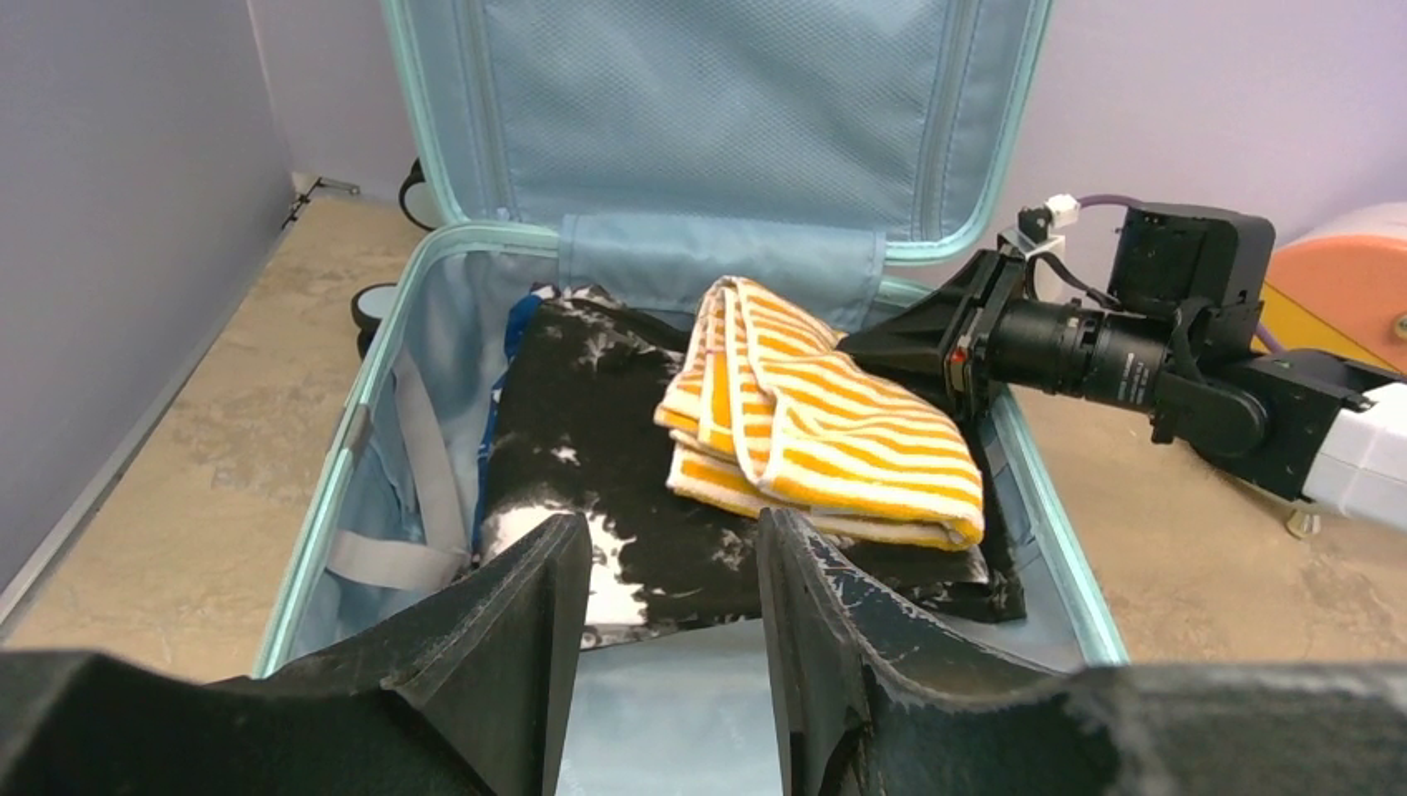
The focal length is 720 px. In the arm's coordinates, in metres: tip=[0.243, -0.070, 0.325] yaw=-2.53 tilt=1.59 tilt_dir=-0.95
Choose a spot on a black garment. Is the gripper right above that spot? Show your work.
Black garment: at (578, 451)
Where the gripper would land: below the image
Offset right in the image ≈ -0.028 m
Offset up in the image ≈ 0.190 m
Image right, in the arm's axes = (cos(yaw), sin(yaw)) = (cos(-2.53), sin(-2.53)) = (-0.819, -0.574)
Image up, in the arm's axes = (-sin(yaw), cos(yaw)) = (0.574, -0.819)
Move = offset right * image right + offset up * image up = -0.028 * (-0.819, -0.574) + 0.190 * (0.574, -0.819) = (0.132, -0.140) m
Target = tip + move = (0.243, -0.070) + (0.132, -0.140) = (0.375, -0.210) m
Length of the move = sqrt(0.132^2 + (-0.140)^2) = 0.192 m
Lined up (within 0.02 m)? 0.192 >= 0.02, so no
